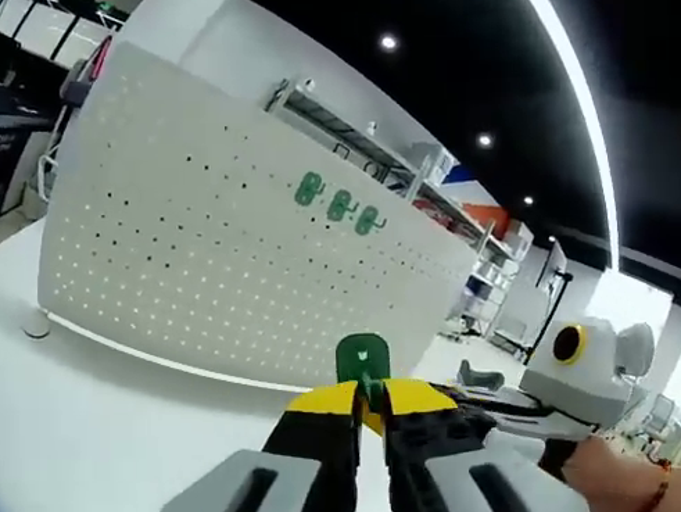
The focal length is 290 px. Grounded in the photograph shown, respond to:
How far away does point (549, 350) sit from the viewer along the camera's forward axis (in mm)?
148

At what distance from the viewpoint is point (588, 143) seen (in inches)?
80.98

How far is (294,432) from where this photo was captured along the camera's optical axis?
7.5 centimetres

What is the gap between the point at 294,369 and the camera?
0.459m

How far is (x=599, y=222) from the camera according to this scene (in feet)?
10.445

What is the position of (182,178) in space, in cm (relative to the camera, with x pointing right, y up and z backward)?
(-18.6, 8.7, -29.7)

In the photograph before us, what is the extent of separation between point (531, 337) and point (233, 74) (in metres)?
5.539

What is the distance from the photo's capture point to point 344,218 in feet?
1.338

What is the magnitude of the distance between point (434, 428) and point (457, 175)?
4.265 meters

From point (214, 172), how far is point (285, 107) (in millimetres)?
2553

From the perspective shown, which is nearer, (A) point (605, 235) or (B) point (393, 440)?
(B) point (393, 440)

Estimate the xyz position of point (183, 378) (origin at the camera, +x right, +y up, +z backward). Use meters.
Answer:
(-0.229, -0.176, -0.354)

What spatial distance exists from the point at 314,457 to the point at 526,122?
3.430 metres

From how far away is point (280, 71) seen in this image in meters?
2.358

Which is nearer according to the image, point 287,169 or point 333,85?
point 287,169

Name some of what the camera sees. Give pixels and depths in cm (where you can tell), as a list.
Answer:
- white table [81,418]
- white perforated mounting plate [219,272]: 35.5 cm
- green hook assembly [364,354]: 12.3 cm

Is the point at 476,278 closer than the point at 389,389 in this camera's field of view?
No

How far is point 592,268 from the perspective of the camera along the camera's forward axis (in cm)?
412.7
